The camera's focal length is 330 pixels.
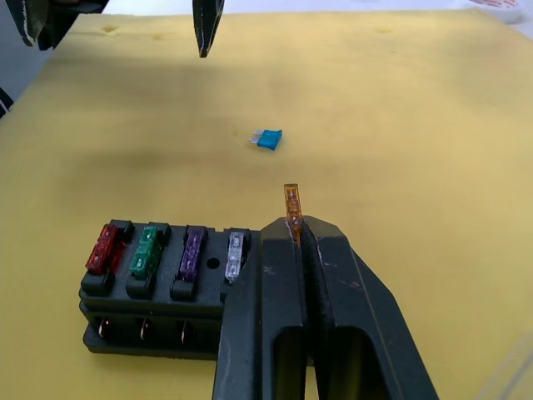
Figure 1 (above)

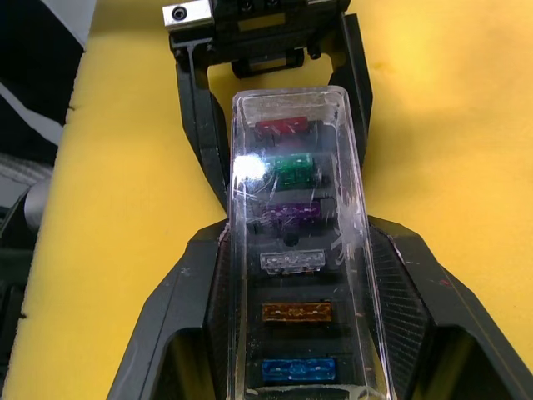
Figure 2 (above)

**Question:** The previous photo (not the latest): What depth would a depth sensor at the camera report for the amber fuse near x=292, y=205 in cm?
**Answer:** 11.2

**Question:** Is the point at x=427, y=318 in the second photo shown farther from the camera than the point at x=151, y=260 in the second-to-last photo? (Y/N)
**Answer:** N.

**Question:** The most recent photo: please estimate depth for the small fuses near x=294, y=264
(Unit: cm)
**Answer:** 8.5

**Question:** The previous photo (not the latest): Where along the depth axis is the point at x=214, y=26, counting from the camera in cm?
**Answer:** 15.9

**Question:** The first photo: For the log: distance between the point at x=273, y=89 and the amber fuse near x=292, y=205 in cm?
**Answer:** 16.9

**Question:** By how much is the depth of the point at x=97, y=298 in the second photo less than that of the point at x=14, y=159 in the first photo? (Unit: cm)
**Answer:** 6.4

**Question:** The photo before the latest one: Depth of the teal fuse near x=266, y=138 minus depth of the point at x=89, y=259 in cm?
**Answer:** 9.2

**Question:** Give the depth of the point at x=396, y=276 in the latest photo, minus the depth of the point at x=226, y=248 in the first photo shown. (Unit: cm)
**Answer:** -5.8

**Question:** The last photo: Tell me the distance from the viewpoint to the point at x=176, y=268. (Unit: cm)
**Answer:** 7.1

